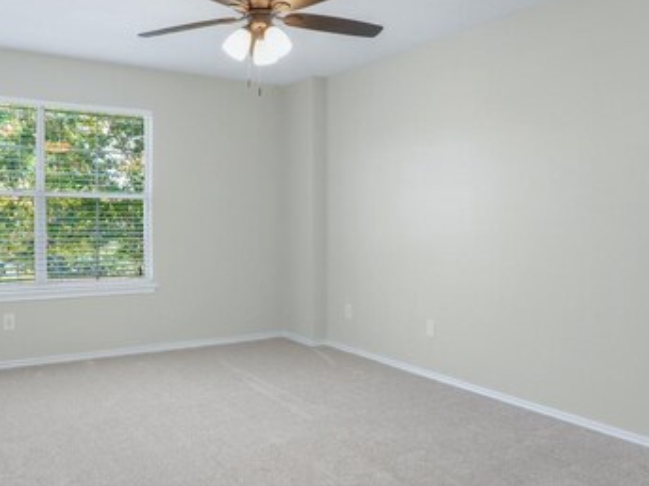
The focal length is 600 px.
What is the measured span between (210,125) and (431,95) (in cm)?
204

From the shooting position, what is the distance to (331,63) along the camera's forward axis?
16.6 feet

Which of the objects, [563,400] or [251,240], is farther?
[251,240]

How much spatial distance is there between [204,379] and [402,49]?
2.94 metres

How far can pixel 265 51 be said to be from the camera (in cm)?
287

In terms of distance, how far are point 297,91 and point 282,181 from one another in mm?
891

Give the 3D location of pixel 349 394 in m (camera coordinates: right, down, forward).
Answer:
(0.15, 1.01, 4.14)

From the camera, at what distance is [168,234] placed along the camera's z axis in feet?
17.2

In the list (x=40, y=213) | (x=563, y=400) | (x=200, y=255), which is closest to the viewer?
(x=563, y=400)

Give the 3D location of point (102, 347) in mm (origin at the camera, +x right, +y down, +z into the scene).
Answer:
(-1881, 880, 4952)

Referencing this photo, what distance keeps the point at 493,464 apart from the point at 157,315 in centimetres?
316

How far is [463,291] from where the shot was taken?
4.40 m

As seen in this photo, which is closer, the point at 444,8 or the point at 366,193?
the point at 444,8

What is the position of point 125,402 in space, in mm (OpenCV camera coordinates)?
(-1284, 1018, 3793)

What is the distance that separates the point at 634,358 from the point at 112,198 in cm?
392

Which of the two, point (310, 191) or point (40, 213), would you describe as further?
point (310, 191)

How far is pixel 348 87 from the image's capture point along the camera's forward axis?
5.35 meters

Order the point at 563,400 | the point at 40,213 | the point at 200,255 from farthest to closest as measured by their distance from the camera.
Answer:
1. the point at 200,255
2. the point at 40,213
3. the point at 563,400

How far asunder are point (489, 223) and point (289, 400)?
178cm

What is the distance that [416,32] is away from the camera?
432cm

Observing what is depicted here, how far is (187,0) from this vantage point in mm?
3473

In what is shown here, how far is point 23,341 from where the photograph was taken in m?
4.56

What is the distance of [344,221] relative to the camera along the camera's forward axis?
17.9 feet
